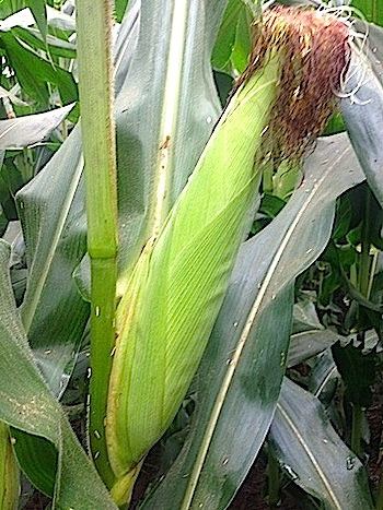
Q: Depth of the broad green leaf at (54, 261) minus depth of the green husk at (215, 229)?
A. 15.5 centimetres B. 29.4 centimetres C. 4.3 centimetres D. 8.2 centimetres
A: A
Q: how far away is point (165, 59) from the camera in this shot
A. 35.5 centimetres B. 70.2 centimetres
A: B
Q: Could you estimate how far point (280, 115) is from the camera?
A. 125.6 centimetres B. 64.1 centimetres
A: B
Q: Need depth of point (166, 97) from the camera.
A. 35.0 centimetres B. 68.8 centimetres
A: B
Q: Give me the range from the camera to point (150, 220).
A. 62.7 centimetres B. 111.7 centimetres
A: A
